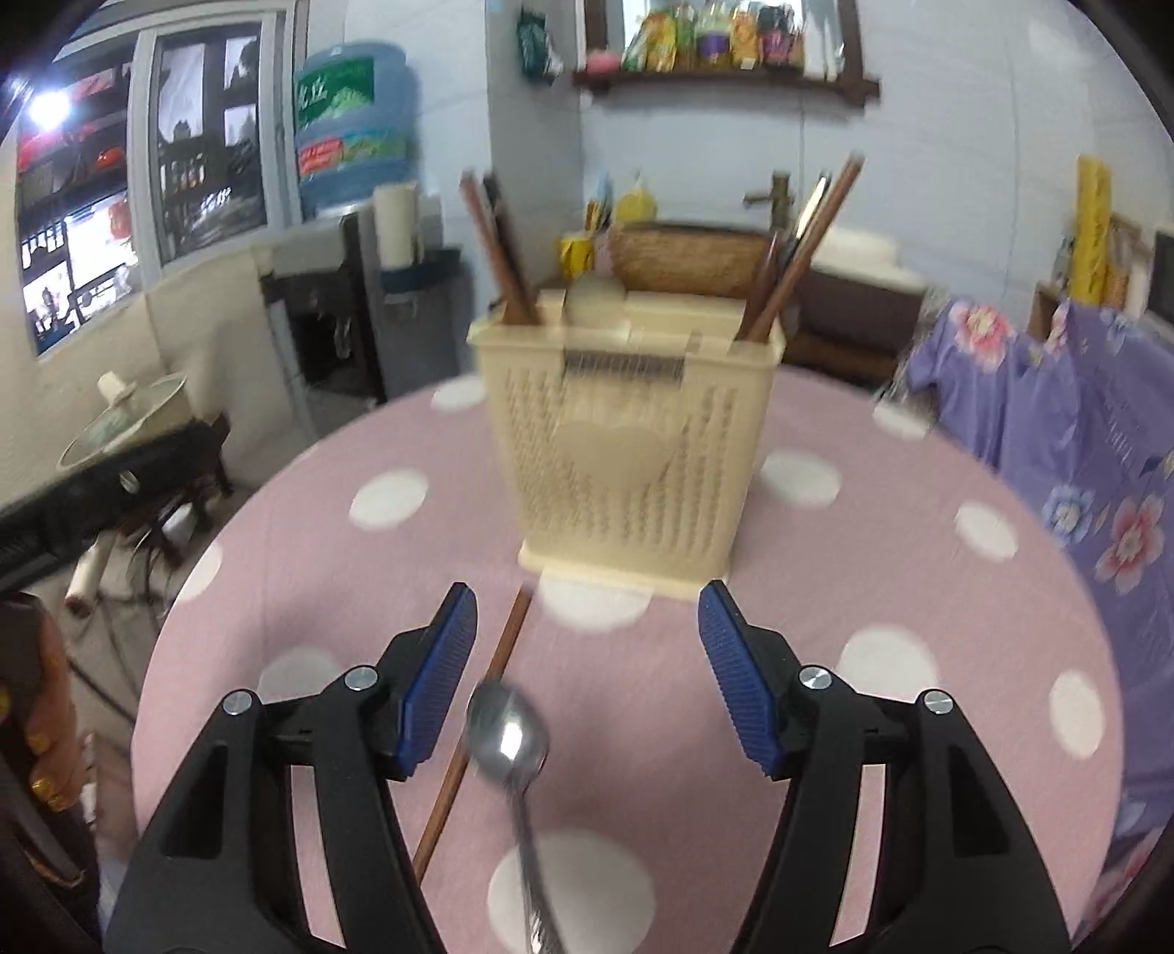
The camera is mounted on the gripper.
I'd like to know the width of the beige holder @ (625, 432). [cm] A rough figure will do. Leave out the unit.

13

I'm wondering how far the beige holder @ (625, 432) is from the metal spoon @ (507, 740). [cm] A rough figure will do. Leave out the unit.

15

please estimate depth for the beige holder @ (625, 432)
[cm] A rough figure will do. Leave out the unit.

21

